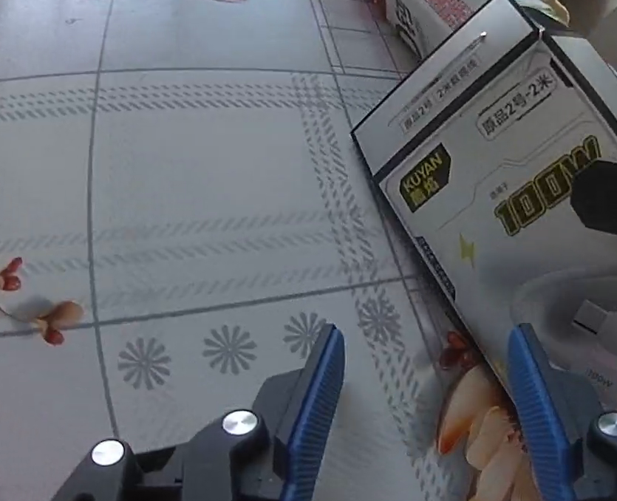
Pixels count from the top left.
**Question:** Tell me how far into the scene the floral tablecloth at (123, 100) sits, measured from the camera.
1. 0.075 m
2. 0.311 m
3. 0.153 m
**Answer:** 3. 0.153 m

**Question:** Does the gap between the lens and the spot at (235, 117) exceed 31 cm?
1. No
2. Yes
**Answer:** 1. No

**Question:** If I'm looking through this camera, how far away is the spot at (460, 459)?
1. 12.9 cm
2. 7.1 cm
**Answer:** 1. 12.9 cm

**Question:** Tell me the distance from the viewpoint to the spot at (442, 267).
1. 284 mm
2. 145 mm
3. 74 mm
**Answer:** 2. 145 mm

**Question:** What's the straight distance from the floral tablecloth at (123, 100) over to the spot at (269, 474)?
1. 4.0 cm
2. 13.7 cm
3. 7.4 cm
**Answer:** 2. 13.7 cm

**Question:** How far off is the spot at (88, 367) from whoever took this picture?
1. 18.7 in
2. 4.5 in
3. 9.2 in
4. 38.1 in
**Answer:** 2. 4.5 in

